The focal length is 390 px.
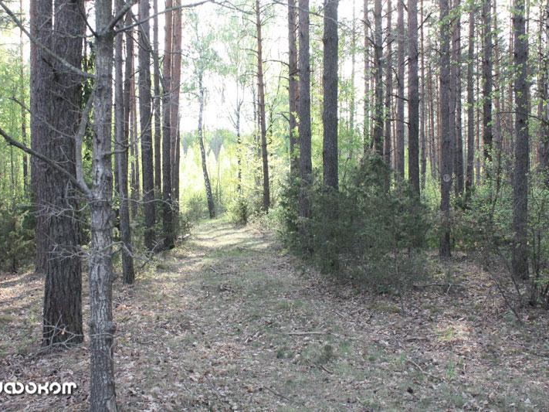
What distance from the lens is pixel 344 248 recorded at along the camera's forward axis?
827 centimetres

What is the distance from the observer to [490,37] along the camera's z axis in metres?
16.3

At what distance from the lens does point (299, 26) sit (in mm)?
11858

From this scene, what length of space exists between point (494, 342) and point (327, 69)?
685 centimetres

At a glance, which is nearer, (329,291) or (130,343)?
(130,343)

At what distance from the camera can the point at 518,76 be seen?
25.5ft

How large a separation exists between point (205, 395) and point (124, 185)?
5552 mm

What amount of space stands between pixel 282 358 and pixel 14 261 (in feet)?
26.8

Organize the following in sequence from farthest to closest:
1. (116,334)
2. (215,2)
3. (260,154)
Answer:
(260,154), (116,334), (215,2)

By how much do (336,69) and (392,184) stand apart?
11.4 ft

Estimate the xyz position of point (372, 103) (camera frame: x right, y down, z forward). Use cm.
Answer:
(370, -385, 1488)

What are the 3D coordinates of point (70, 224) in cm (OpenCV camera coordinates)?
(-260, 24, 492)

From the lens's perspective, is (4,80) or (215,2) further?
(4,80)

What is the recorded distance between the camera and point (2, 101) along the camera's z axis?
832 inches

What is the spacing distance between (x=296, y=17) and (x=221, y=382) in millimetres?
13497

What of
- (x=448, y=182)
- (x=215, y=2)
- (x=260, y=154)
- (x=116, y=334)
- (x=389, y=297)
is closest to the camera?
(x=215, y=2)

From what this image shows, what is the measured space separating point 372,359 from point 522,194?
498 cm

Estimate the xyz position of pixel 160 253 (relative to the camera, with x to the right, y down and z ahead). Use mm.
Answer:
(-3707, 1537, 12685)

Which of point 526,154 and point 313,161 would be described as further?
point 313,161

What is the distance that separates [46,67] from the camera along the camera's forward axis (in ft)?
15.9

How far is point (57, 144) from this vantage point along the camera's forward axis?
16.4ft

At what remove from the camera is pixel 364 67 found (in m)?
22.1

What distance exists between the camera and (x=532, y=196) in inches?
275
